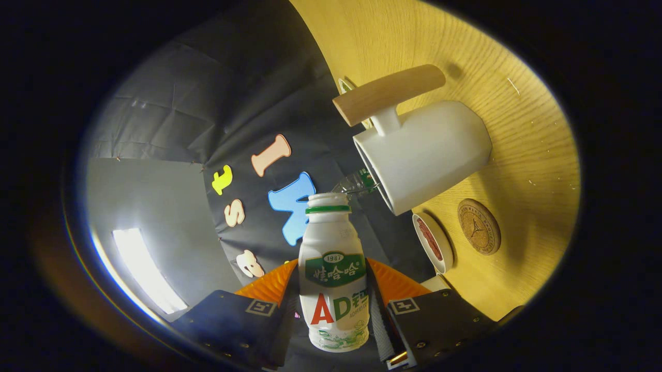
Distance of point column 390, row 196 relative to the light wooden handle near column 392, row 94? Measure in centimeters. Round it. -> Around 9 cm.
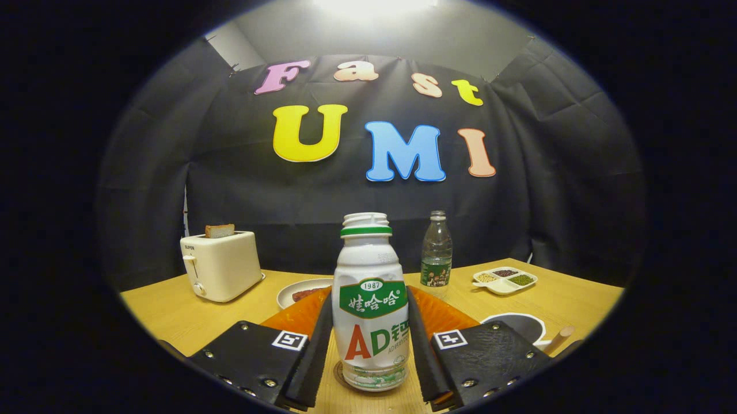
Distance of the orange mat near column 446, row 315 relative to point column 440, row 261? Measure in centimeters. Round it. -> Around 24 cm.
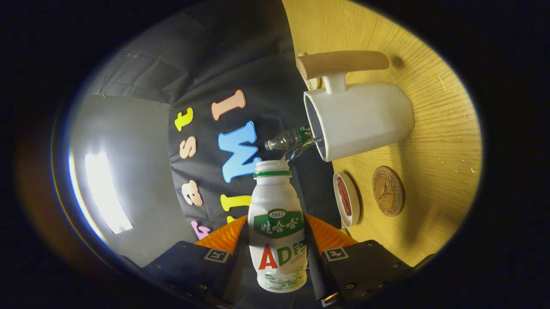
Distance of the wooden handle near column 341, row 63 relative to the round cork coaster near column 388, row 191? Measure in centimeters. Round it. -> Around 22 cm.
